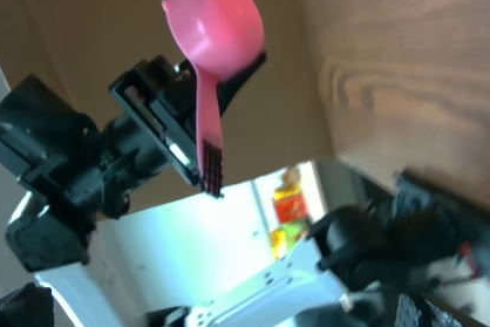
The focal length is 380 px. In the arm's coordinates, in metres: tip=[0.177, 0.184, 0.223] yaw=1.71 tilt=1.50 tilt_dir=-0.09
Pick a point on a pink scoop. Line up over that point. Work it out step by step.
Pink scoop: pixel (216, 24)
Going straight down, the gripper lands: right of the picture
Error right in the picture ≈ -0.095 m
Error up in the picture ≈ -0.163 m
Picture right, in the arm's axes = (cos(yaw), sin(yaw)) = (cos(1.71), sin(1.71)) = (-0.139, 0.990)
Picture up, in the arm's axes = (-sin(yaw), cos(yaw)) = (-0.990, -0.139)
Move = error right · picture right + error up · picture up = -0.095 · (-0.139, 0.990) + (-0.163) · (-0.990, -0.139) = (0.175, -0.071) m
New position = tip + move = (0.177, 0.184) + (0.175, -0.071) = (0.352, 0.113) m
Distance to move = √(0.175² + (-0.071)²) = 0.189 m
Already lined up (within 0.02 m)? 0.189 ≥ 0.02, so no
